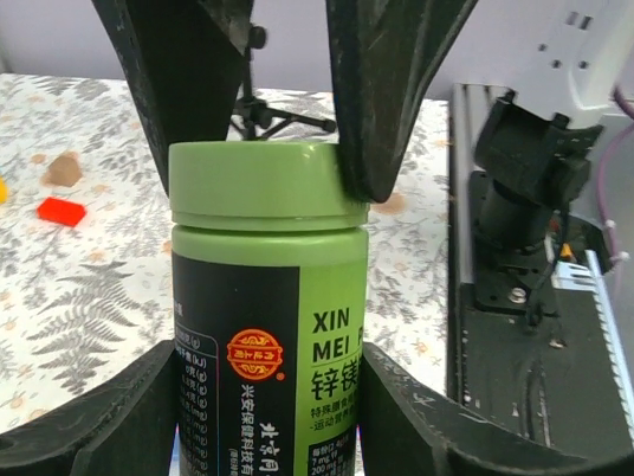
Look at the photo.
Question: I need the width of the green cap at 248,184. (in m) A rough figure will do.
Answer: 0.02 m

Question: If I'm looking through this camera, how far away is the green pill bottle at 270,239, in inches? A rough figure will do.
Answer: 4 in

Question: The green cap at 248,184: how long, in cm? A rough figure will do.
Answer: 4 cm

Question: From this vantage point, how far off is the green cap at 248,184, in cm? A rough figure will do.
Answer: 10 cm

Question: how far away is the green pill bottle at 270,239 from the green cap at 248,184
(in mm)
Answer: 12 mm

